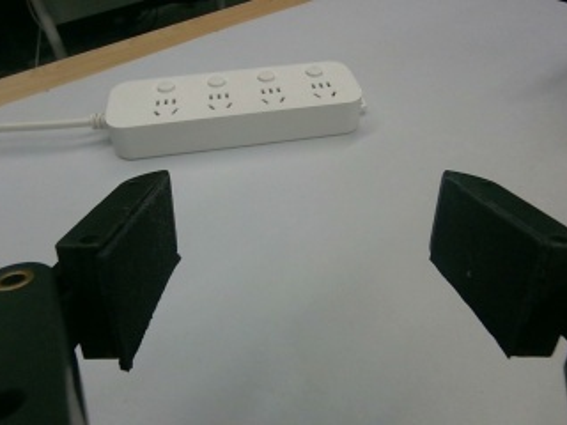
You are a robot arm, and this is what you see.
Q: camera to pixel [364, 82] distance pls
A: 385 millimetres
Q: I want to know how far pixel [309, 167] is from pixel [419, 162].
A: 87 millimetres
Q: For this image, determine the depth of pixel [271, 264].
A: 241 millimetres
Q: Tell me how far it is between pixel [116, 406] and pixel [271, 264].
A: 112 millimetres
